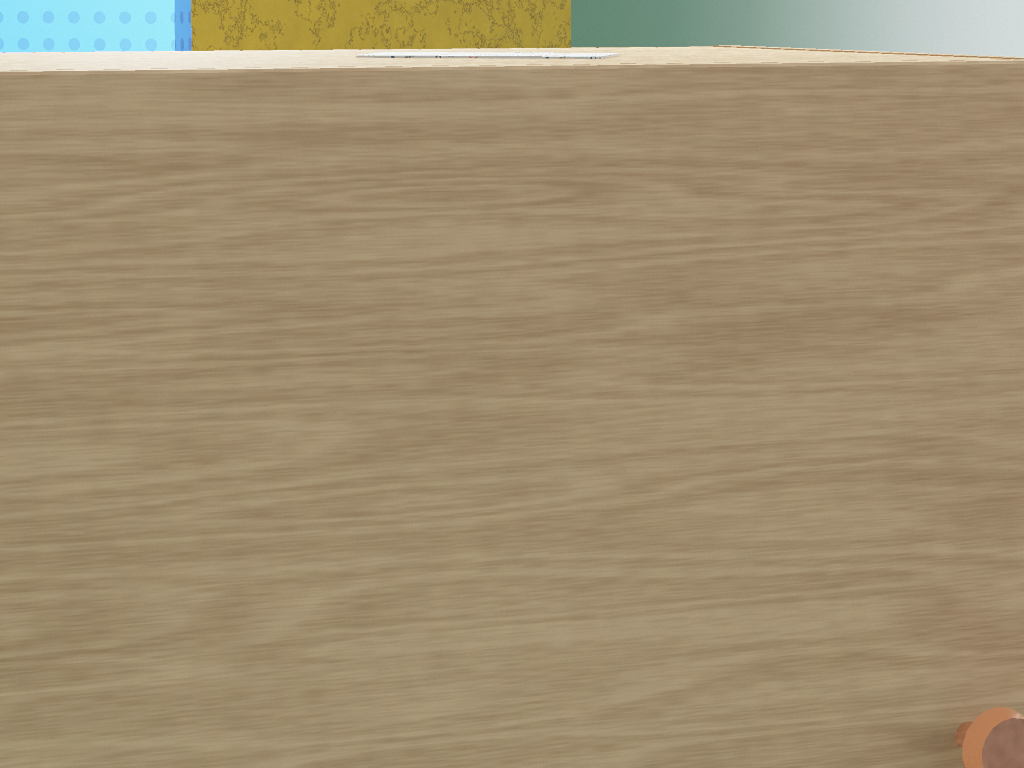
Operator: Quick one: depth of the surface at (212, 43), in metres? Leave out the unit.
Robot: 5.929
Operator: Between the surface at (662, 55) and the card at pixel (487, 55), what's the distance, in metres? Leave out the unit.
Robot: 0.074
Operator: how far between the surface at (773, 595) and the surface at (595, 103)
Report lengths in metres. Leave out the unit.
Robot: 0.177
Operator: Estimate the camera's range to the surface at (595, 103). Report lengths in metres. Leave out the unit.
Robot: 1.052
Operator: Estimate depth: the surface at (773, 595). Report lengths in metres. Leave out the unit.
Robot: 1.099
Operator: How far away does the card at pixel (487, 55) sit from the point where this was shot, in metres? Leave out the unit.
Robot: 1.146
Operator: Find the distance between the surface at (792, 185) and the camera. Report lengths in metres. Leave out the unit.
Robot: 1.084
